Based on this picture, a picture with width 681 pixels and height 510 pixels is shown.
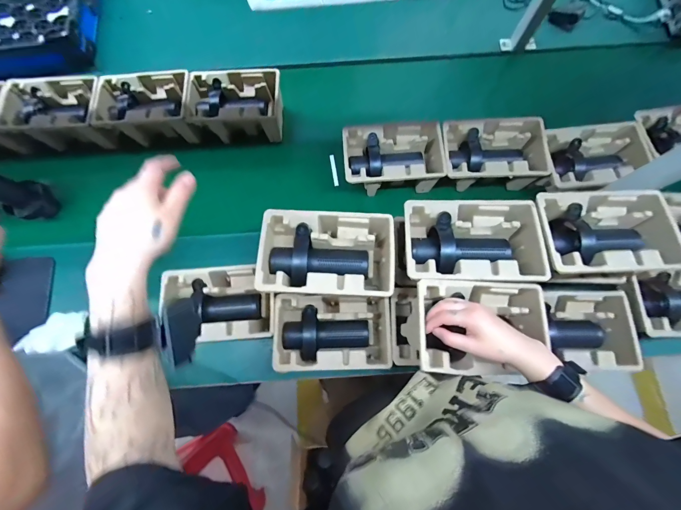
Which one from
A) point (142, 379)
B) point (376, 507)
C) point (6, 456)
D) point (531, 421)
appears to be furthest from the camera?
point (6, 456)

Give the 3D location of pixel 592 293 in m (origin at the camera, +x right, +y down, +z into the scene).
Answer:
(0.502, 0.077, 0.590)

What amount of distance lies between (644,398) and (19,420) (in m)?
2.107

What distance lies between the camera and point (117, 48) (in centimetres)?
95.6

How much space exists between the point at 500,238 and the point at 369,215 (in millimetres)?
246

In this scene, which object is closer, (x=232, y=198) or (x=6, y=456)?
(x=6, y=456)

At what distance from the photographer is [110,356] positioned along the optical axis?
0.267m

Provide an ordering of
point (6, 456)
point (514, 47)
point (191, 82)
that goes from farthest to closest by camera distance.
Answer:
point (514, 47), point (191, 82), point (6, 456)

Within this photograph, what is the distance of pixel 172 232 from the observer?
1.018 feet

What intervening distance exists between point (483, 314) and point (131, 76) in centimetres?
94.0

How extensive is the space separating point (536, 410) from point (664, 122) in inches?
34.11

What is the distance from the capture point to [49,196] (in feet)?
2.427

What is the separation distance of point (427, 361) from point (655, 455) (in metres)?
0.252

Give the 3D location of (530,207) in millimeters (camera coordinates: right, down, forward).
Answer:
(326, -82, 507)

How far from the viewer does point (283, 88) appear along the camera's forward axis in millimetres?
823

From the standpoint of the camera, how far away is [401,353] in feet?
1.921

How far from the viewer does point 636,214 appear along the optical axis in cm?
51.8

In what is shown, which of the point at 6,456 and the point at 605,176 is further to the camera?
the point at 605,176

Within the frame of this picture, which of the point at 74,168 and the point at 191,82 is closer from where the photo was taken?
the point at 191,82

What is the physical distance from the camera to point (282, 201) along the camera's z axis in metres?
0.987

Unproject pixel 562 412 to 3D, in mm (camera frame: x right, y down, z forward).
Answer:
(193, 137, 257)

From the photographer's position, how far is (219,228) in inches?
37.41

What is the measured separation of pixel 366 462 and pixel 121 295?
282 millimetres
